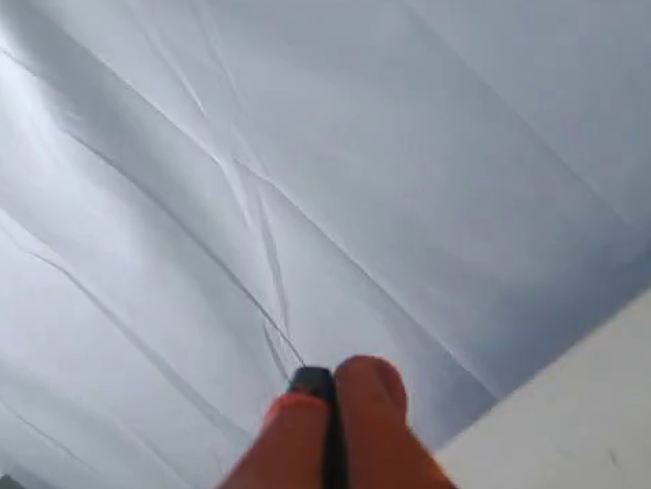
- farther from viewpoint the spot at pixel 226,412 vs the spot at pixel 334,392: the spot at pixel 226,412
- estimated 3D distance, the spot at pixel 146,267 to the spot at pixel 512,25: 521 millimeters
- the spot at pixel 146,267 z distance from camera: 857 millimeters
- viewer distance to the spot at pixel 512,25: 686 millimeters
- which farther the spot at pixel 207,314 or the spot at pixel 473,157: the spot at pixel 207,314
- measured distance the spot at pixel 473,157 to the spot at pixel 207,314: 383 millimeters
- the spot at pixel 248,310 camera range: 839 millimeters
